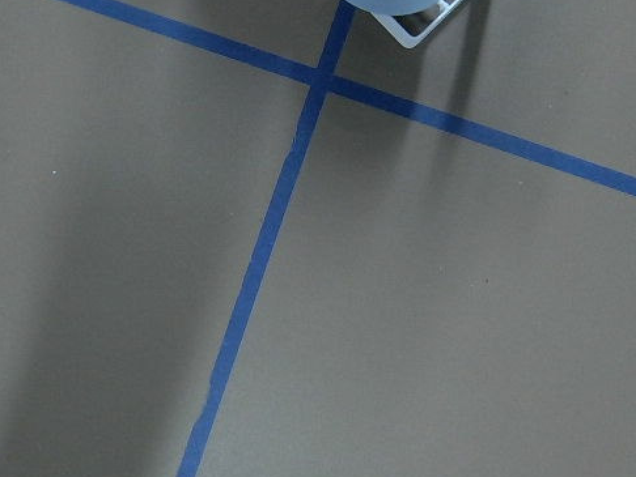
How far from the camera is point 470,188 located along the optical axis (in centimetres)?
34.9

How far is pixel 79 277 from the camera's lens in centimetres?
33.4

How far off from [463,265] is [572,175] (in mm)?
81

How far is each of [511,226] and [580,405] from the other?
0.11 meters

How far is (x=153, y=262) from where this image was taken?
33.7cm

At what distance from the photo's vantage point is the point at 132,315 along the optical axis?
336mm

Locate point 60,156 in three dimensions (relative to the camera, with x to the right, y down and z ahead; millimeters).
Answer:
(-144, -46, 333)

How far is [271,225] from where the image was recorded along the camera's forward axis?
1.120 ft

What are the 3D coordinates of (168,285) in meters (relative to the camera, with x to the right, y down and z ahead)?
(-0.085, 0.027, 0.337)

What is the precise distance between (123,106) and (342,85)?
12.3 cm

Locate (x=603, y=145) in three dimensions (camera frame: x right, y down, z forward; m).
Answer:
(0.163, -0.053, 0.354)

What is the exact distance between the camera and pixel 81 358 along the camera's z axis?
1.095 ft

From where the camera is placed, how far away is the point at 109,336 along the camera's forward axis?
1.098 ft

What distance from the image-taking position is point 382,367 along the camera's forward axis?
345 mm

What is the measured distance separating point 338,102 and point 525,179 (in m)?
0.12

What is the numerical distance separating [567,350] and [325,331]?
0.14 meters

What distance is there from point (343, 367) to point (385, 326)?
34 mm

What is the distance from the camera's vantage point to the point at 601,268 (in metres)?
0.35
